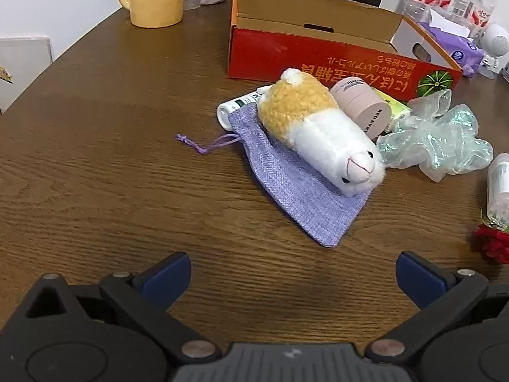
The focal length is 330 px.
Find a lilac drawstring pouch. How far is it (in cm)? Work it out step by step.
Position in the image: (297, 181)
Edge pixels: (231, 128), (351, 224)
Apparent size = sqrt((351 - 231)^2 + (224 - 128)^2) = 154 px
True size: about 12.8 cm
Distance from the camera = focal length * true size / apparent size = 330 * 12.8 / 154 = 27.4 cm
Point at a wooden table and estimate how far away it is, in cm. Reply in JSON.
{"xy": [79, 186], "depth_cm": 23.3}
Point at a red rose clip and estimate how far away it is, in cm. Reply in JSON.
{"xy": [501, 245], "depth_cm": 25.0}
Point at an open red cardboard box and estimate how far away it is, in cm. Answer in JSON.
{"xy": [332, 56], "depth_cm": 37.8}
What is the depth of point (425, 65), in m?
0.399
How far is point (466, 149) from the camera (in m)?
0.313
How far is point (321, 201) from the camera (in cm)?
26.6
